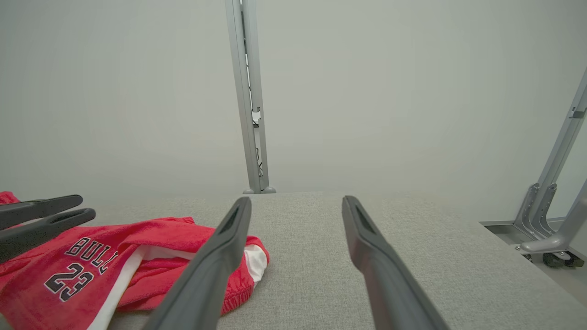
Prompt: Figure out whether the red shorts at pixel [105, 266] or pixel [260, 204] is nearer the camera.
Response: Weighing pixel [260, 204] against the red shorts at pixel [105, 266] for camera distance, the nearer is the red shorts at pixel [105, 266].

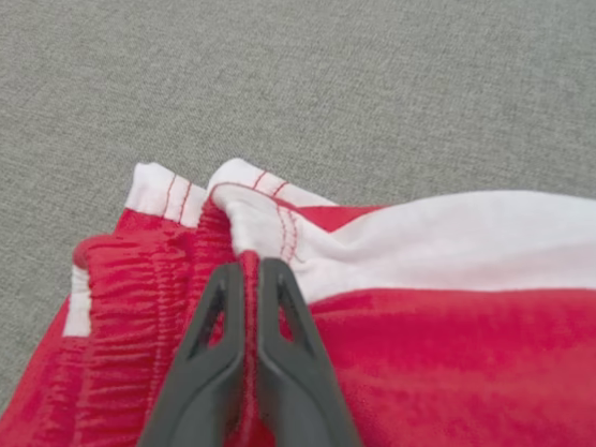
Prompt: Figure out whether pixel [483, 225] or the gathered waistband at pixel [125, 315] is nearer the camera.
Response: Weighing the gathered waistband at pixel [125, 315] against pixel [483, 225] for camera distance, the nearer is the gathered waistband at pixel [125, 315].

